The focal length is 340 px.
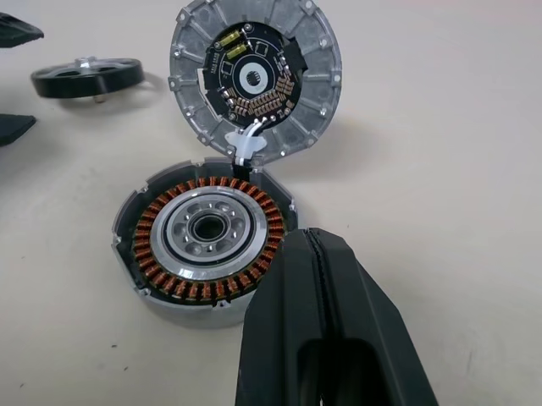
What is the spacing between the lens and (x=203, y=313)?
0.145m

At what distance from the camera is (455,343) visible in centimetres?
15.9

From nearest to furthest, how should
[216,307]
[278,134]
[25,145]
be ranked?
[216,307]
[278,134]
[25,145]

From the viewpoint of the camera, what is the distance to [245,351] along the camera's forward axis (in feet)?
0.197

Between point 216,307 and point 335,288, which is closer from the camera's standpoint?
point 335,288

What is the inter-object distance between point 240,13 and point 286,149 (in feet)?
0.234

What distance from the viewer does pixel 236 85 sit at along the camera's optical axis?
0.602 ft

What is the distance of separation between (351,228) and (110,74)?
212 mm

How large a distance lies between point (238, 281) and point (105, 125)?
17.8 centimetres

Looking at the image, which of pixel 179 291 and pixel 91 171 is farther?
pixel 91 171

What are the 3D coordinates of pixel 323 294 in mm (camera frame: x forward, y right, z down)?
(68, 11, 19)

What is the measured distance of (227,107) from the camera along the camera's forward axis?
0.625 ft

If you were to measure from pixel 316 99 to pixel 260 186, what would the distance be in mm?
58

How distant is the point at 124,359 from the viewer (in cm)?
15.3

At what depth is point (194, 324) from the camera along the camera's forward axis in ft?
0.517

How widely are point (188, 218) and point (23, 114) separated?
0.636 ft

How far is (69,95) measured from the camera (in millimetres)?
253

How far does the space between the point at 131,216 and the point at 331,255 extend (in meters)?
0.133

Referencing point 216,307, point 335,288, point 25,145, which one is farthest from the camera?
point 25,145

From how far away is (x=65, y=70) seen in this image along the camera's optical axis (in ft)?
0.873

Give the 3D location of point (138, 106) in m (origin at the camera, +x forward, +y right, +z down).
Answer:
(0.273, -0.105, -0.079)

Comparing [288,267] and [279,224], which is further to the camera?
[279,224]

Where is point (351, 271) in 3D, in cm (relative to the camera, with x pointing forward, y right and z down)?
(7.2, 1.8, 1.5)
